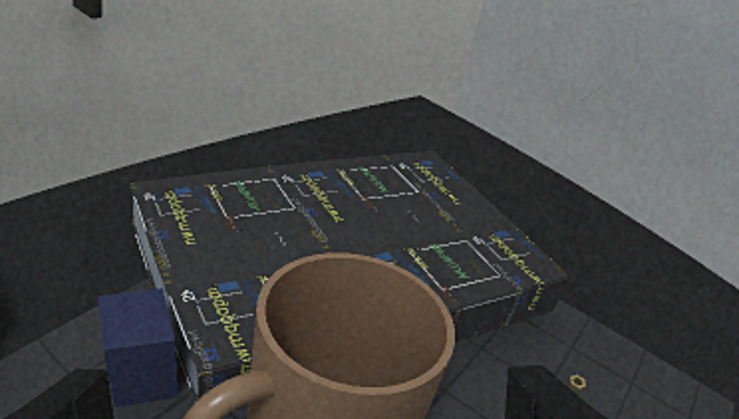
the book at pixel (324, 213) distance from lens = 0.373 m
the block at pixel (138, 346) distance from lens = 0.240 m
the spot at (241, 64) vs the spot at (362, 141) nearer camera = the spot at (362, 141)
the spot at (26, 82) rearward offset from the spot at (555, 221) = 1.447 m
3D distance between the book at pixel (324, 213) and the spot at (106, 219) = 0.149 m
